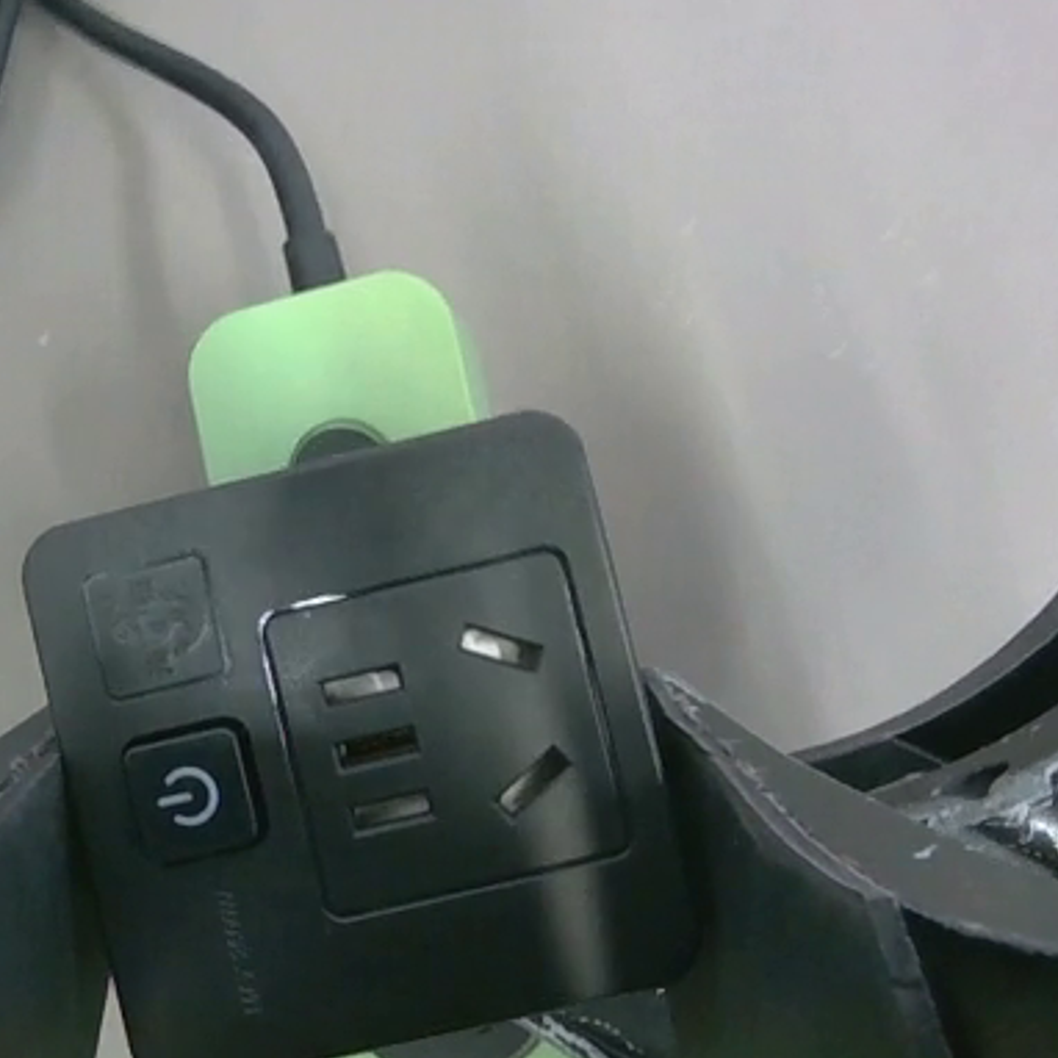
* **the black cube plug aperture needed:** 5.7 cm
